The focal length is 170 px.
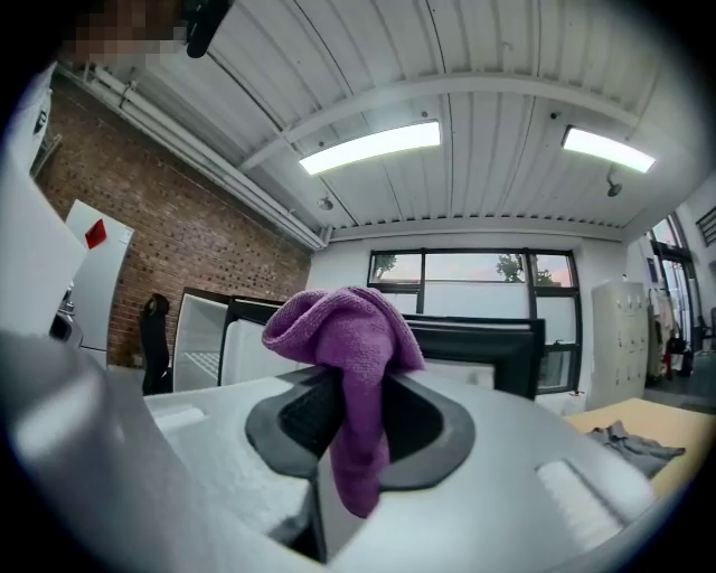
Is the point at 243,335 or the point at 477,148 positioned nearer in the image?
the point at 243,335

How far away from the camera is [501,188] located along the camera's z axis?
1422mm

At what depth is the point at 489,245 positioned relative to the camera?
6.884 ft

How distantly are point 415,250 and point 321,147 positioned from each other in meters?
1.902

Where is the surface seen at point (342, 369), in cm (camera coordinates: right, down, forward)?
(-1.0, 4.6, 8.2)

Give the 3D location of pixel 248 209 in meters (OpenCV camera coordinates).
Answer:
(-1.476, -0.951, 1.857)

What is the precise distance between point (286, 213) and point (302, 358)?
2.298 m

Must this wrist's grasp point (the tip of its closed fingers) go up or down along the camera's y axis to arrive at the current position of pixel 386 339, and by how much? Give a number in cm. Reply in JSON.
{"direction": "up", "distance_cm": 2.3}

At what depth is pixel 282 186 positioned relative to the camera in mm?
1940

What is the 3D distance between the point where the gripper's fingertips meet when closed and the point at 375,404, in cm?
3.3

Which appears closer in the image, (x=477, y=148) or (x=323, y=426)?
(x=323, y=426)

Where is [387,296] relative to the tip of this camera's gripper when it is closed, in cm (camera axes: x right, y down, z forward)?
(40.4, 15.4, 248.3)

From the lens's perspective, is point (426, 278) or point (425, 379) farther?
point (426, 278)

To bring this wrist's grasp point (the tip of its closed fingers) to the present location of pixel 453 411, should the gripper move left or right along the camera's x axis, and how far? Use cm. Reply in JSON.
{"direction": "right", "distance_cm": 3.9}

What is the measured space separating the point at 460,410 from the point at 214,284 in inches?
89.33

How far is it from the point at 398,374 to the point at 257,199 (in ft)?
7.526

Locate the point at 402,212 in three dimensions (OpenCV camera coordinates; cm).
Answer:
(55.9, -98.7, 221.8)

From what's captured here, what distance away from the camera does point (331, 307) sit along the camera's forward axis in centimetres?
8.8

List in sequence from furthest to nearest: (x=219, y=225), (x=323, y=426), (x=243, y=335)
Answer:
(x=219, y=225), (x=243, y=335), (x=323, y=426)

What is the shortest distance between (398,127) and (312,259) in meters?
2.577

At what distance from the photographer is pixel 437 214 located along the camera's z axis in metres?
2.122

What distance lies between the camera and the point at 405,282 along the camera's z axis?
253.0 centimetres

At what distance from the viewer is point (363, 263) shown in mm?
2704

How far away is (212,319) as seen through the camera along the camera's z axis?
19.08 inches

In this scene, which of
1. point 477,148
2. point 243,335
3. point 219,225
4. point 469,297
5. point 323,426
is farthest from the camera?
point 469,297

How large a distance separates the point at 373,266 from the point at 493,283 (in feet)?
6.104

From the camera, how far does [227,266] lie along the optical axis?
168.1 centimetres
